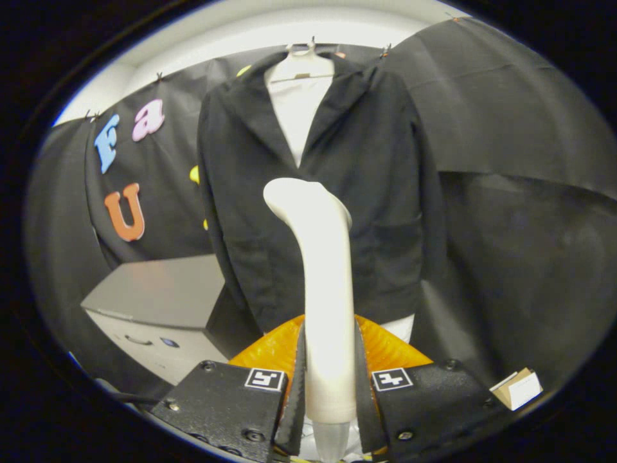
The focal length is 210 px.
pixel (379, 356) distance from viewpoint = 8 centimeters
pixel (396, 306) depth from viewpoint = 33 centimeters
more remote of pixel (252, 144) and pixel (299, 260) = pixel (299, 260)
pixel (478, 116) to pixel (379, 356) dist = 60 centimeters
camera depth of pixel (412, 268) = 31 centimeters
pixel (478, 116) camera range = 30 centimeters
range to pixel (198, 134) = 28 centimeters
